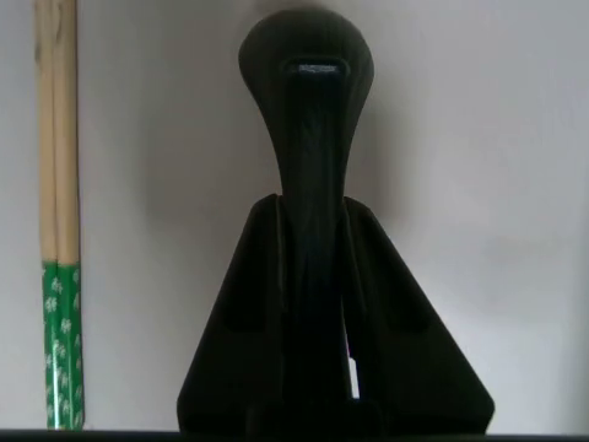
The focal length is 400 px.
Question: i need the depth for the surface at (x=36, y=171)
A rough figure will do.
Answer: About 16 cm

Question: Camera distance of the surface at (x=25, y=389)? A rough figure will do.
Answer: About 17 cm

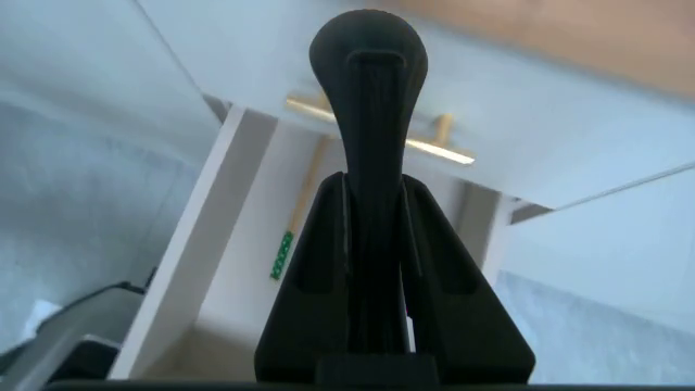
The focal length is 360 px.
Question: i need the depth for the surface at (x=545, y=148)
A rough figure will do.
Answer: About 29 cm

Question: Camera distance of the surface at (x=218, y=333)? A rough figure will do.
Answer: About 52 cm

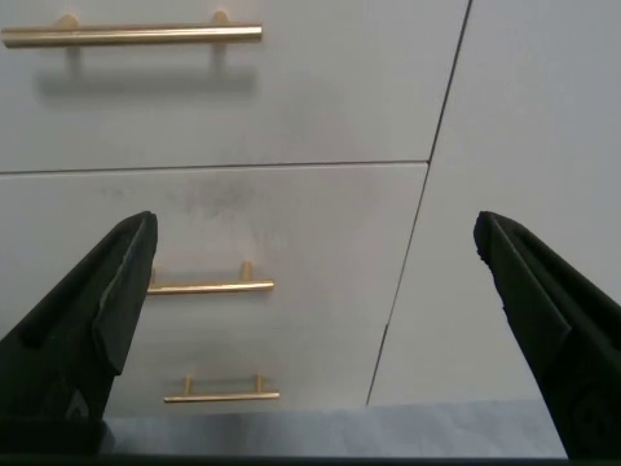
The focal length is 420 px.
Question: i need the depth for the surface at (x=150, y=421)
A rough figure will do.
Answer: About 73 cm

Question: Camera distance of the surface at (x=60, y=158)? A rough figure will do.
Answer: About 32 cm

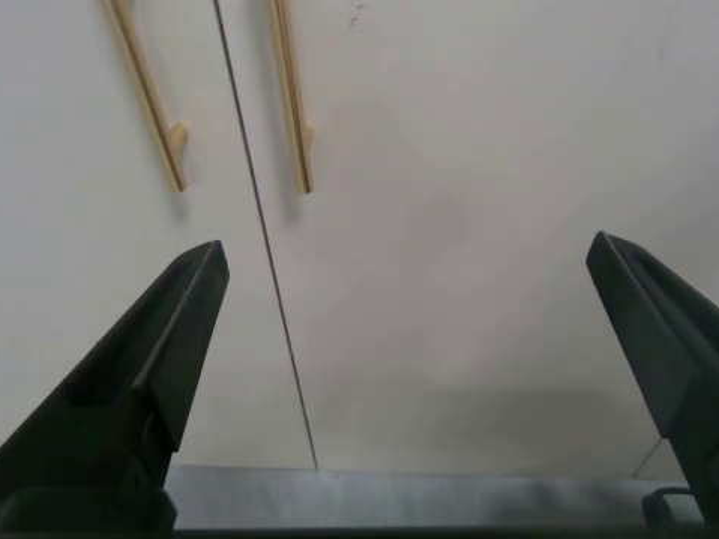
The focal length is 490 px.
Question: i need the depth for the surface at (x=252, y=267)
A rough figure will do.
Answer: About 39 cm

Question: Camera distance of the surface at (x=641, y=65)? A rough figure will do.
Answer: About 27 cm

